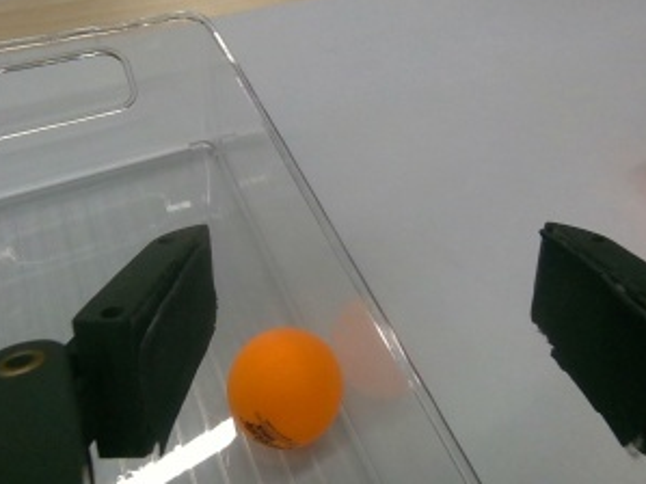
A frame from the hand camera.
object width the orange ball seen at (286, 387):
1.5 inches
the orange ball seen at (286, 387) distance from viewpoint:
6.0 inches
